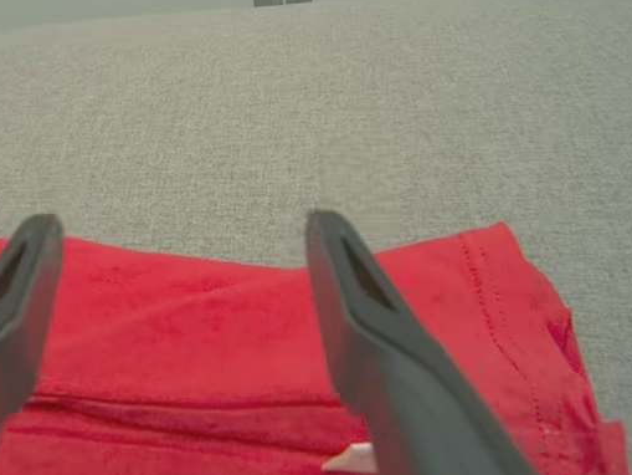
depth of the spot at pixel x=412, y=448
A. 7.7 centimeters B. 4.8 centimeters
A.
For this image, determine the depth of the spot at pixel x=397, y=86.
A. 51.6 centimeters B. 24.2 centimeters C. 35.3 centimeters
C.
How far into the scene is the spot at pixel x=157, y=253, counting from the camera?
A. 11.9 centimeters B. 24.6 centimeters
B.
depth of the spot at pixel x=201, y=287
A. 7.2 centimeters B. 23.2 centimeters C. 4.0 centimeters D. 13.0 centimeters
B.
depth check: the spot at pixel x=522, y=195 beyond the spot at pixel x=335, y=310?
A. No B. Yes
B.
How far into the scene is the spot at pixel x=501, y=59, counting from the camera?
A. 9.1 centimeters B. 37.7 centimeters C. 76.9 centimeters D. 18.5 centimeters
B.
From the spot at pixel x=157, y=253, how far is the spot at pixel x=501, y=59?
A. 23.8 centimeters B. 13.3 centimeters
A.
